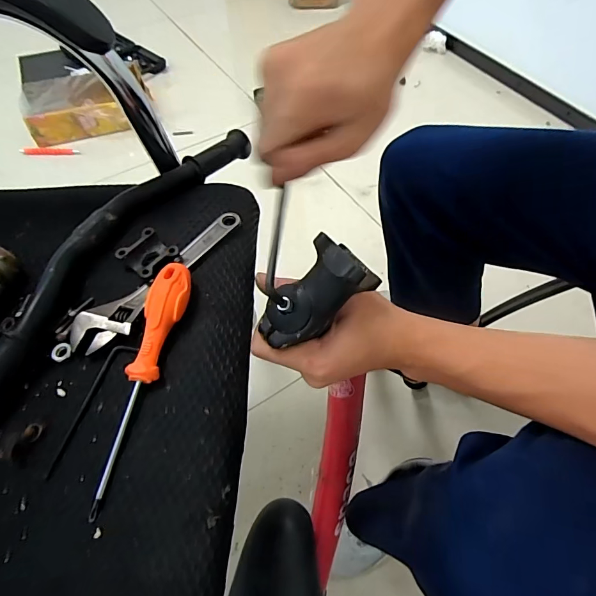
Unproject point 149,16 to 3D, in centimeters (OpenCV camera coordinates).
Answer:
(-59.4, -112.0, 160.2)

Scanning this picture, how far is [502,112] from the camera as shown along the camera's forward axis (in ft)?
4.39

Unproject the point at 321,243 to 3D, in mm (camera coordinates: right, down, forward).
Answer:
(15, -34, 250)

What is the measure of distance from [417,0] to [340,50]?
0.06 m

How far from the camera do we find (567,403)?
237 mm

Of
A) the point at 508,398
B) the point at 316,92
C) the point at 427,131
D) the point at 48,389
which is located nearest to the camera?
the point at 316,92

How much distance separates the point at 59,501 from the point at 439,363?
285 millimetres

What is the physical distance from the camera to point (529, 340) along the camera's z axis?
0.26m

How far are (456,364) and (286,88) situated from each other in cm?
20.5

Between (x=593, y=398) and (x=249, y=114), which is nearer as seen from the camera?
(x=593, y=398)

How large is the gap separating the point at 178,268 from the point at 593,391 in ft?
1.04

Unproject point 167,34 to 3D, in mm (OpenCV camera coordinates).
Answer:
(-499, -1003, 1526)

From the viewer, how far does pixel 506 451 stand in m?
0.25

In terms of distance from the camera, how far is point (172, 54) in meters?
1.43

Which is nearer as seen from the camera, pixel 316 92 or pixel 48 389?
pixel 316 92

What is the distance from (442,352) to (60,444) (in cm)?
29.2

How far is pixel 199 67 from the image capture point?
1.40 m

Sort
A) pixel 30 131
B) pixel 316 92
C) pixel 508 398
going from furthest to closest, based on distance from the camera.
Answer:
pixel 30 131, pixel 508 398, pixel 316 92

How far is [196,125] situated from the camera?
123.7cm

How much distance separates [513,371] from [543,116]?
4.649ft

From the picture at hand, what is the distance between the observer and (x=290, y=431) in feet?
2.47

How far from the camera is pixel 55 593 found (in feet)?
0.79

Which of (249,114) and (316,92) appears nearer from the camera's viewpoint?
(316,92)
